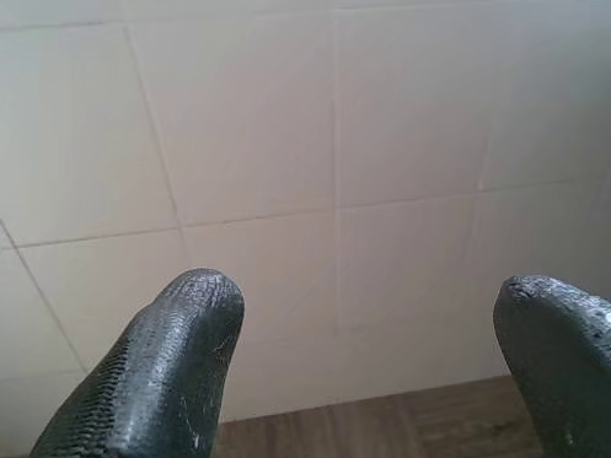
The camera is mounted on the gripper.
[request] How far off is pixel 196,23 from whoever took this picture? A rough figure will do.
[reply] 0.46 m
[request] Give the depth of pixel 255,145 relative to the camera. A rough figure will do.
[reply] 0.55 m
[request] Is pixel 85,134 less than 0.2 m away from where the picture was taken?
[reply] No
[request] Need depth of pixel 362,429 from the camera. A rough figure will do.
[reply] 0.86 m
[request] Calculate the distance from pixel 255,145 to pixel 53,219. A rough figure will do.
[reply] 0.24 m
